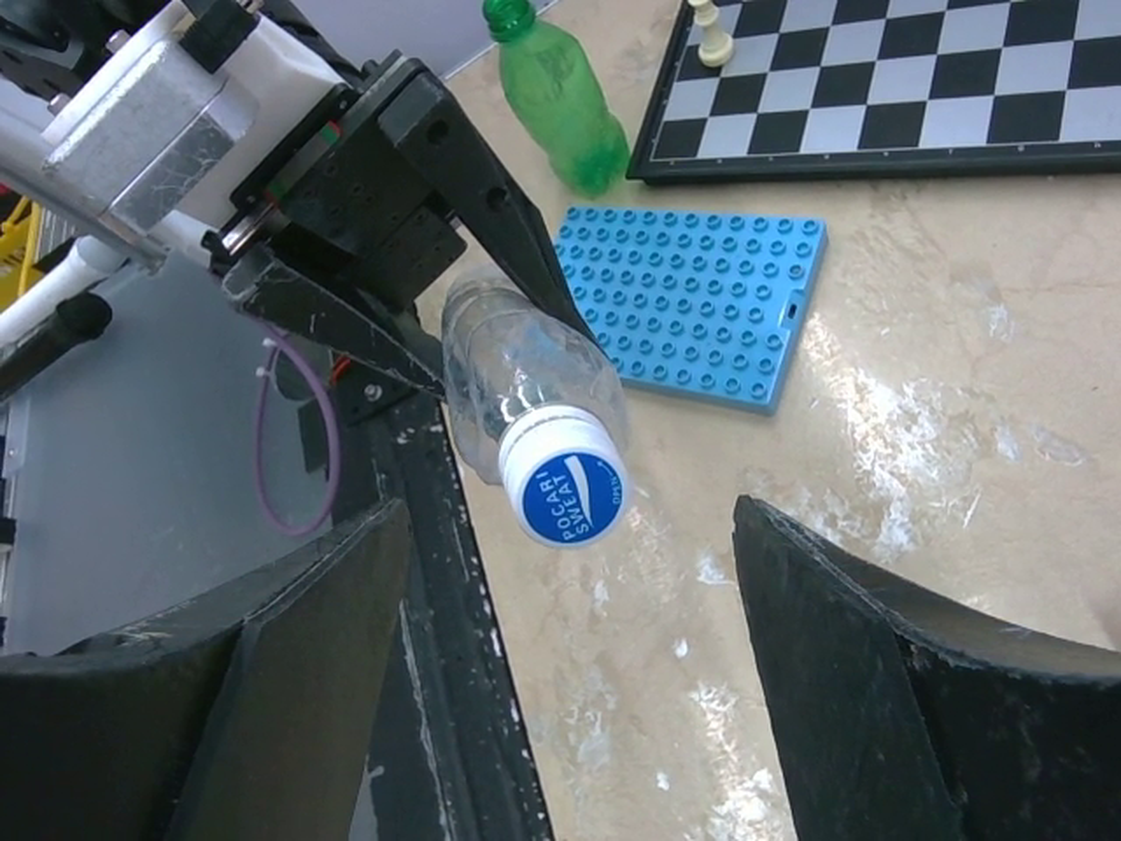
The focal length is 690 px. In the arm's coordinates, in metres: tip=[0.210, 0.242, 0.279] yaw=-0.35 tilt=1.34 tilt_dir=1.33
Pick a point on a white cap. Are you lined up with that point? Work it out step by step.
White cap: pixel (563, 468)
Where the gripper would land if lowered vertically: (600, 535)
Offset right in the picture ≈ -0.005 m
Offset up in the picture ≈ 0.013 m
Picture right, in the arm's axes = (cos(yaw), sin(yaw)) = (cos(-0.35), sin(-0.35)) = (0.939, -0.343)
Picture up, in the arm's axes = (-sin(yaw), cos(yaw)) = (0.343, 0.939)
Move = offset right · picture right + offset up · picture up = -0.005 · (0.939, -0.343) + 0.013 · (0.343, 0.939) = (0.000, 0.014) m
Target = tip + move = (0.210, 0.242) + (0.000, 0.014) = (0.210, 0.256) m
Distance to move = √(0.000² + 0.014²) = 0.014 m
Lined up (within 0.02 m)? 0.014 < 0.02, so yes
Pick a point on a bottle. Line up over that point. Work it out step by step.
Bottle: pixel (554, 95)
Where the gripper would land if lowered vertically: (600, 535)
Offset right in the picture ≈ -0.084 m
Offset up in the picture ≈ 0.341 m
Picture right, in the arm's axes = (cos(yaw), sin(yaw)) = (cos(-0.35), sin(-0.35)) = (0.939, -0.343)
Picture up, in the arm's axes = (-sin(yaw), cos(yaw)) = (0.343, 0.939)
Move = offset right · picture right + offset up · picture up = -0.084 · (0.939, -0.343) + 0.341 · (0.343, 0.939) = (0.038, 0.349) m
Target = tip + move = (0.210, 0.242) + (0.038, 0.349) = (0.248, 0.591) m
Distance to move = √(0.038² + 0.349²) = 0.351 m
Lined up to begin with (within 0.02 m)? 0.351 ≥ 0.02, so no
